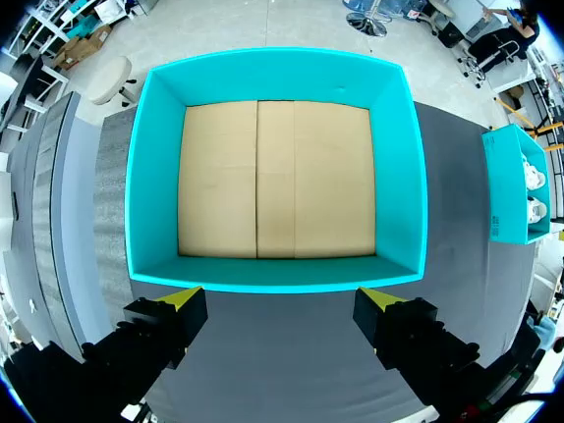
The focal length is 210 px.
What's the z-distance of the point at [283, 303] from the camera?
[A] 0.59 m
[B] 0.34 m
Answer: [B]
how far away is the point at [262, 352] from the point at [367, 127]
[A] 0.75 m
[B] 0.48 m
Answer: [B]
What is the direct line distance between the point at [197, 374] and the point at [243, 249]?
[A] 1.31 m
[B] 0.67 m
[C] 0.34 m
Answer: [C]
What is the depth value of the point at [367, 127]?
[A] 0.68 m
[B] 0.34 m
Answer: [B]
How far is it from the point at [371, 138] over to the point at [358, 364]?
[A] 0.90 m
[B] 3.29 m
[C] 1.73 m
[D] 0.47 m
Answer: [D]
How far away from the viewer does the point at [371, 138] sit?
[A] 0.11 m
[B] 0.34 m
[C] 0.19 m
[D] 0.06 m
Answer: [B]
